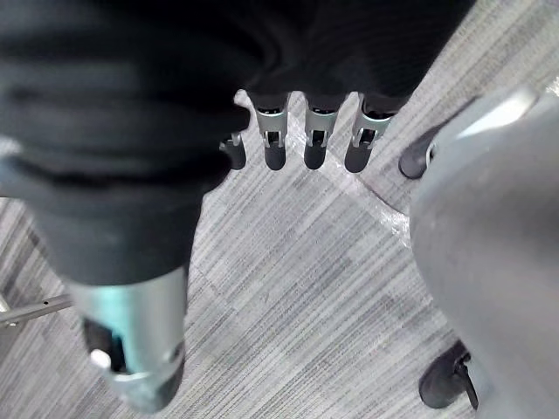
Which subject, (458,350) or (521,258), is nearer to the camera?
(521,258)

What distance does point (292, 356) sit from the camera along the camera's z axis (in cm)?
60.0

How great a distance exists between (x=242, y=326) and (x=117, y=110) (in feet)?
2.155

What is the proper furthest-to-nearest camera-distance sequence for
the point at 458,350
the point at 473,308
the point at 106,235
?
the point at 458,350, the point at 473,308, the point at 106,235

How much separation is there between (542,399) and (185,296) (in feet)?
0.512

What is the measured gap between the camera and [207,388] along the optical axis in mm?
677

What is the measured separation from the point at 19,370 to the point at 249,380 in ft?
2.988

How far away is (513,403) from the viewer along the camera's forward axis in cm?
13.2

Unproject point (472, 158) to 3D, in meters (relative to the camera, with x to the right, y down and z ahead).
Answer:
(0.137, -0.042, 0.180)

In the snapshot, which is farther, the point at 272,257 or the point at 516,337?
the point at 272,257

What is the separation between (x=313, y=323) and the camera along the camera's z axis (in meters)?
0.581

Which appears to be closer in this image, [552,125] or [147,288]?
[147,288]

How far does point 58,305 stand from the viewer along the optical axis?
2.063 feet

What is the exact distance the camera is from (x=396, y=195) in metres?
0.522

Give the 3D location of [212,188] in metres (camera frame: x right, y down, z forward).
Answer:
(-0.014, -0.007, 0.061)

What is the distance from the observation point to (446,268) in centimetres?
16.2

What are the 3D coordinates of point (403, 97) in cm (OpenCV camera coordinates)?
(5.0, -4.6, 10.0)

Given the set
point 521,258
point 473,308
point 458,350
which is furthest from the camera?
point 458,350

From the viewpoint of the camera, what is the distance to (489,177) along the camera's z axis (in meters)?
0.146

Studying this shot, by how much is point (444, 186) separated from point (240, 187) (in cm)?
47.0

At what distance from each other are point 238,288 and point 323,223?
25.7 centimetres

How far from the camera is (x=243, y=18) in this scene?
5.0 centimetres
